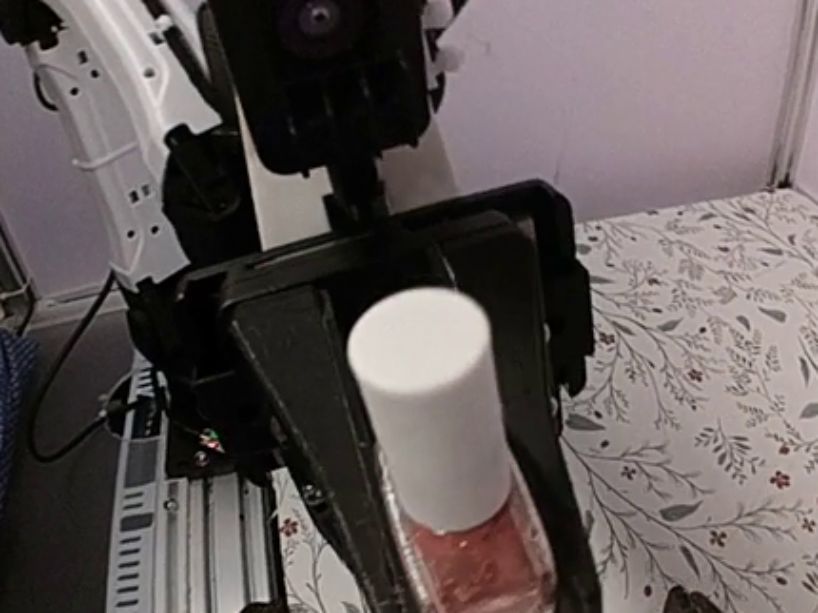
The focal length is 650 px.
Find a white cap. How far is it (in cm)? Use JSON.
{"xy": [421, 360], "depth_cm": 6.7}
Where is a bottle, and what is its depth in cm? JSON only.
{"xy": [465, 518], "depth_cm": 8.1}
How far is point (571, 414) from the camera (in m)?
0.526
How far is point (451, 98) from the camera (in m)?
0.688
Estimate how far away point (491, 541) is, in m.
0.085
